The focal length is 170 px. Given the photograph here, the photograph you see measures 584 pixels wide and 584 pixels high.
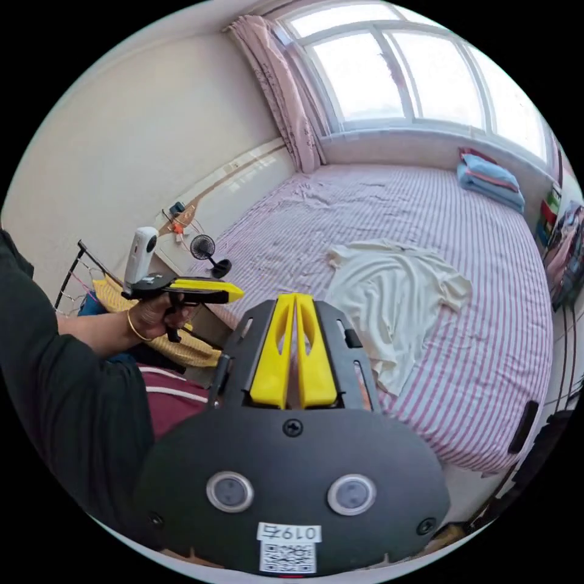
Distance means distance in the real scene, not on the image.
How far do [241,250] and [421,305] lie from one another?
121.1 cm

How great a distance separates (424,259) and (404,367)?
0.503 m

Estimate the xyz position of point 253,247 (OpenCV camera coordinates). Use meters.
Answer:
(-0.302, -0.352, 1.221)

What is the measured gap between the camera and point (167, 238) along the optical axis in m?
1.188

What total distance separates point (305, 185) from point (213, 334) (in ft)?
5.729

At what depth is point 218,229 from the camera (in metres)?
1.496

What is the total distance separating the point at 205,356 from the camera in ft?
2.516

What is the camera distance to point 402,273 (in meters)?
0.651

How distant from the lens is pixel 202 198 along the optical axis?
4.264 ft

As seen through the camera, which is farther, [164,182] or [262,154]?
[262,154]

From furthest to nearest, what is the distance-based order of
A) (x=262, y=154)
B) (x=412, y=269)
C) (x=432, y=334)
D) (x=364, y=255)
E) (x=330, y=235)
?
(x=262, y=154) → (x=330, y=235) → (x=364, y=255) → (x=412, y=269) → (x=432, y=334)

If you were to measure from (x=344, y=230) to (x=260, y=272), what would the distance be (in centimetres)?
57.4

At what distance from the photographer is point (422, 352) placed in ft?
1.510

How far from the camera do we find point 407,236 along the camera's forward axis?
75.5 centimetres

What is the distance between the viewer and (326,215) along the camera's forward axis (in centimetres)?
114.1

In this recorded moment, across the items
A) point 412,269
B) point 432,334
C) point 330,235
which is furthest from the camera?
point 330,235

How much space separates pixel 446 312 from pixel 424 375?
0.256 m

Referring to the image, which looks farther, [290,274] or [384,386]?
[290,274]

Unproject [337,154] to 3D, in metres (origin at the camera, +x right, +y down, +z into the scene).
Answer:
(0.543, -1.732, 1.632)

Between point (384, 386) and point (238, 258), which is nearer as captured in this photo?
point (384, 386)

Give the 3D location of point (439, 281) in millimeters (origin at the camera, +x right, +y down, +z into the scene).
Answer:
(592, -53, 540)

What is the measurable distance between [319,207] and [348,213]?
0.934ft

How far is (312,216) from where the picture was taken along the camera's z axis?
120.1cm
